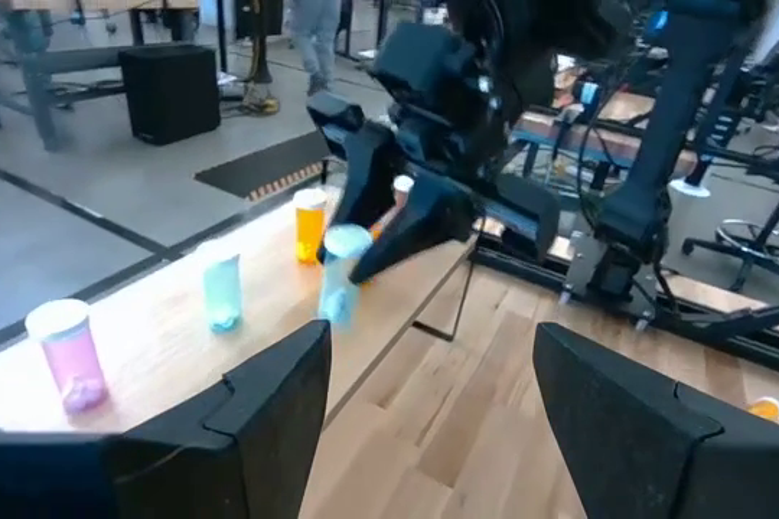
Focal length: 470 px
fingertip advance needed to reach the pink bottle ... 112 mm
